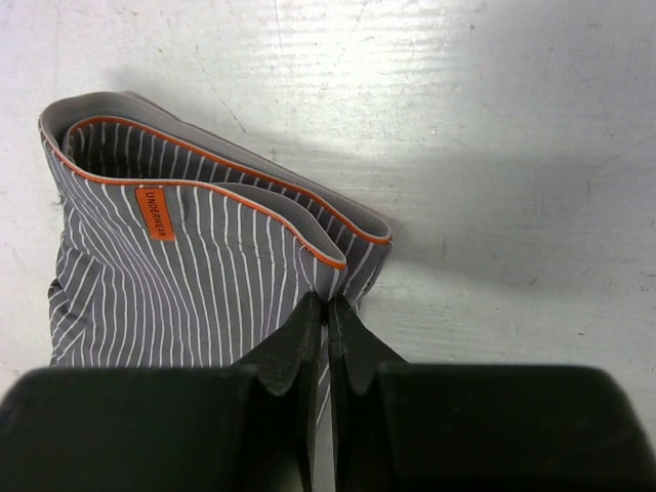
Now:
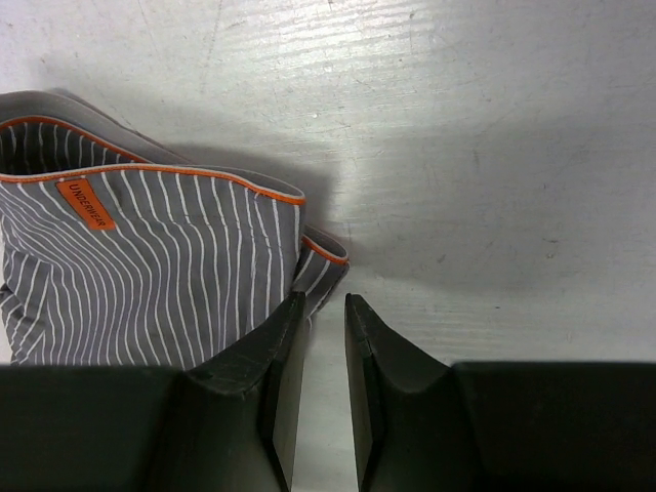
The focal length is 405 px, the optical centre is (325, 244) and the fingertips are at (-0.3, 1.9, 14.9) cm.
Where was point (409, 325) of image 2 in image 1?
[485, 343]
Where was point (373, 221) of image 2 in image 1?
[471, 238]
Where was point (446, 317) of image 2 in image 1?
[526, 339]
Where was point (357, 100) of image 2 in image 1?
[479, 122]
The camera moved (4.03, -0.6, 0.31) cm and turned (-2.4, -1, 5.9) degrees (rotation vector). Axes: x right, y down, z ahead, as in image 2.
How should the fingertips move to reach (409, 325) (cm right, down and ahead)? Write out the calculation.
Match in image 1: (485, 343)
Lens distortion: small
Corrected for the turn = (485, 343) rotated by (2.4, 1, -5.9) degrees = (500, 309)
Parallax in x = 500 - 409 = 91 px
Pixels from centre = 500 - 325 = 175 px
Depth = (focal length × move right - pixels from centre × move ahead) / parallax = (405 × 4.03 - 175 × 0.31) / 91 = (1632.15 - 54.25) / 91 = 1577.9 / 91 = 17.3 cm
Right of the camera = (x - centre x) × depth / focal length = (409 - 325) × 17.3 / 405 = 3.6 cm
Down from the camera = (y - centre y) × depth / focal length = (325 - 244) × 17.3 / 405 = 3.5 cm
From the fingertips = (right, down, depth) - fingertips = (3.6, 3.5, 17.3) - (-0.3, 1.9, 14.9) = (3.9, 1.6, 2.4) cm
Would closing now pinch that exact spot? no
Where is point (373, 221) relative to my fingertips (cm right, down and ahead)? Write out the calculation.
Match in image 1: (471, 238)
Lens distortion: small
Corrected for the turn = (471, 238) rotated by (2.4, 1, -5.9) degrees = (477, 205)
Parallax in x = 477 - 373 = 104 px
Pixels from centre = 477 - 325 = 152 px
Depth = (focal length × move right - pixels from centre × move ahead) / parallax = (405 × 4.03 - 152 × 0.31) / 104 = (1632.15 - 47.12) / 104 = 1585.03 / 104 = 15.2 cm
Right of the camera = (x - centre x) × depth / focal length = (373 - 325) × 15.2 / 405 = 1.8 cm
Down from the camera = (y - centre y) × depth / focal length = (221 - 244) × 15.2 / 405 = -0.9 cm
From the fingertips = (right, down, depth) - fingertips = (1.8, -0.9, 15.2) - (-0.3, 1.9, 14.9) = (2.1, -2.8, 0.3) cm
Would closing now pinch that exact spot? no
